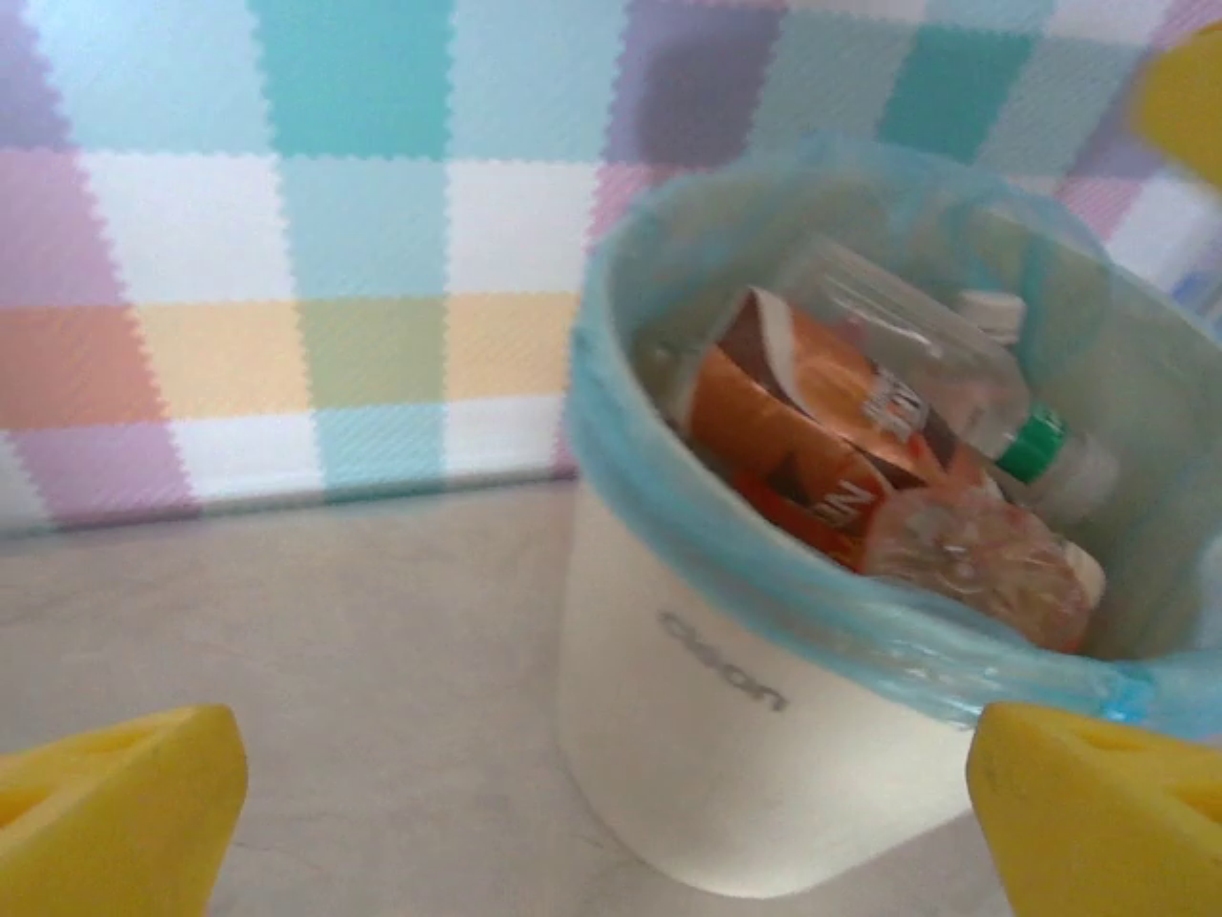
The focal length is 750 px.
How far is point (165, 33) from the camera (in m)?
0.33
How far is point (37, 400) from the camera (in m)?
0.44
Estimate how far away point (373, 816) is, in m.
0.41
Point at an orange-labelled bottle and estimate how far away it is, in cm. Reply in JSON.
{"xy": [793, 409], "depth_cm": 24.9}
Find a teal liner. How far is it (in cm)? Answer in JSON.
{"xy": [631, 480], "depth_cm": 21.8}
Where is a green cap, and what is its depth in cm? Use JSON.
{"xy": [1012, 449], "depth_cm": 30.6}
